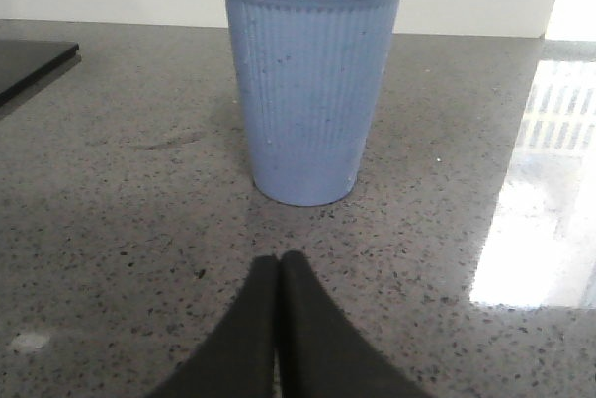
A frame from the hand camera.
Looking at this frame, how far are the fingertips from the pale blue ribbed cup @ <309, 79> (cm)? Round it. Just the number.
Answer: 11
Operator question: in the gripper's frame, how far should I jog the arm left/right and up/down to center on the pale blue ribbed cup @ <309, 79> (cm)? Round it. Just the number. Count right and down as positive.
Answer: 1, -3
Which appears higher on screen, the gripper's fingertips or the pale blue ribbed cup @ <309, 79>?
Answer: the pale blue ribbed cup @ <309, 79>
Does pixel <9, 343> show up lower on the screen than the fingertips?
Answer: yes
